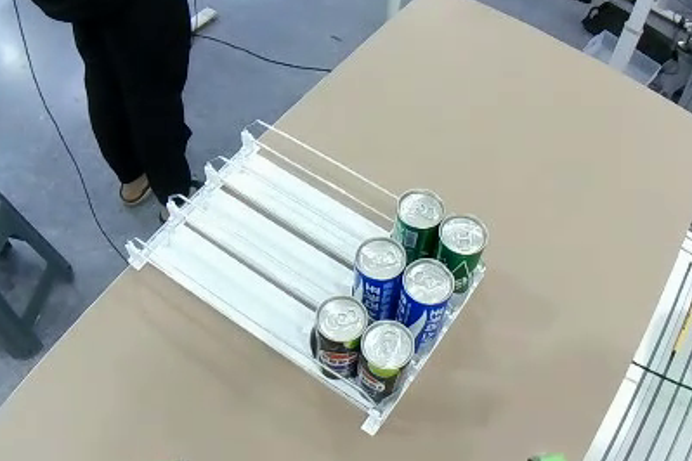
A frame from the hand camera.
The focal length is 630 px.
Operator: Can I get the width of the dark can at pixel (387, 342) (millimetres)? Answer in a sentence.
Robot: In reality, the dark can at pixel (387, 342) is 43 mm wide.
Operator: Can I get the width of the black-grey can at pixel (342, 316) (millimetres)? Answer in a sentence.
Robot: In reality, the black-grey can at pixel (342, 316) is 44 mm wide.
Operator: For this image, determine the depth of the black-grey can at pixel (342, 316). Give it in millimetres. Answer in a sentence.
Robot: The distance from the camera to the black-grey can at pixel (342, 316) comes out to 609 mm.
